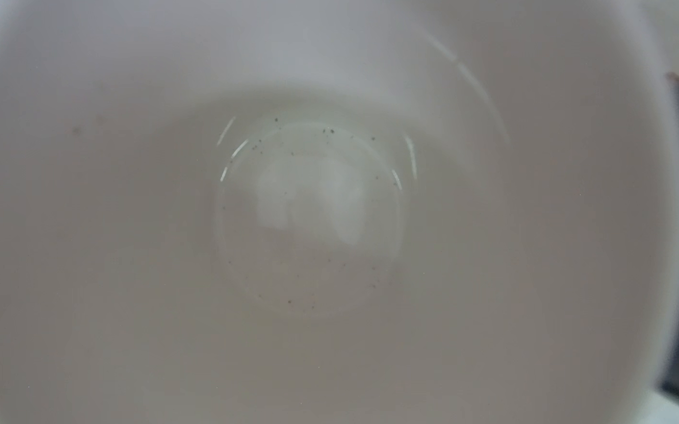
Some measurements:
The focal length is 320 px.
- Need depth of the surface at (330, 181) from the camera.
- About 11.9 cm
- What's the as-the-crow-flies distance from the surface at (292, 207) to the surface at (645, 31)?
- About 12.3 cm
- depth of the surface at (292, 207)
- About 11.8 cm
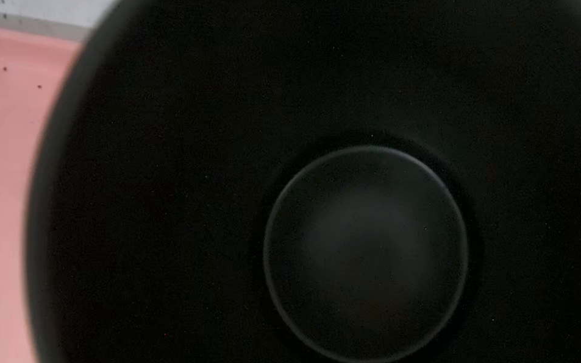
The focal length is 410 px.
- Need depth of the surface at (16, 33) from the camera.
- About 17.5 cm
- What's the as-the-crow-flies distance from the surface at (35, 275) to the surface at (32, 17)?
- About 15.8 cm
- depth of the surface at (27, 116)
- About 17.5 cm
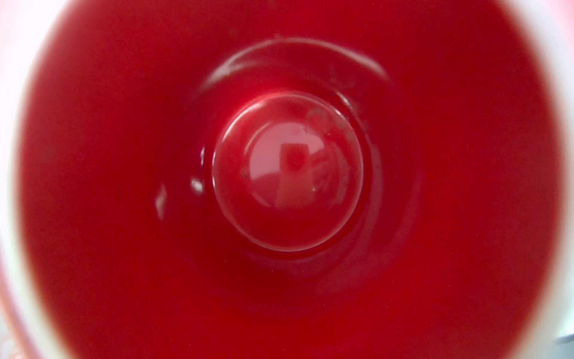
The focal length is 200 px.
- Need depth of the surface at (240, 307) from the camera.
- About 7.3 cm
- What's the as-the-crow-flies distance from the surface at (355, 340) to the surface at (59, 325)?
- About 8.1 cm
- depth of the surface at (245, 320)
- About 7.6 cm
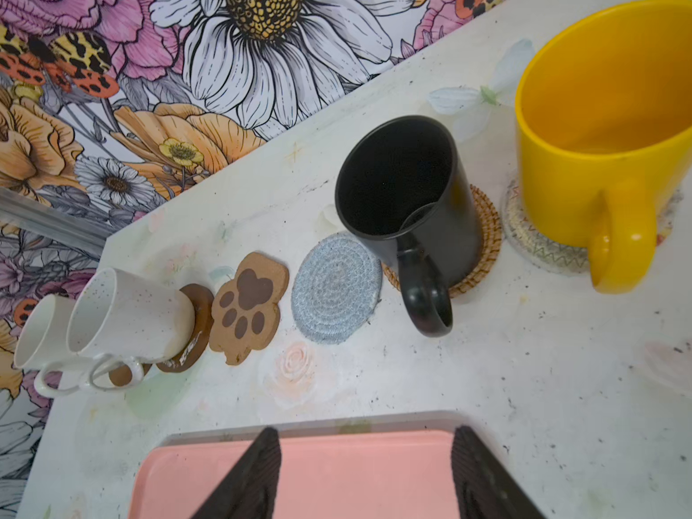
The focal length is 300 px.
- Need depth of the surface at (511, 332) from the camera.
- About 20.5 cm
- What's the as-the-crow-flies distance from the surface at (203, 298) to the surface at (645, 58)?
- About 44.4 cm
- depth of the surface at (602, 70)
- About 15.9 cm
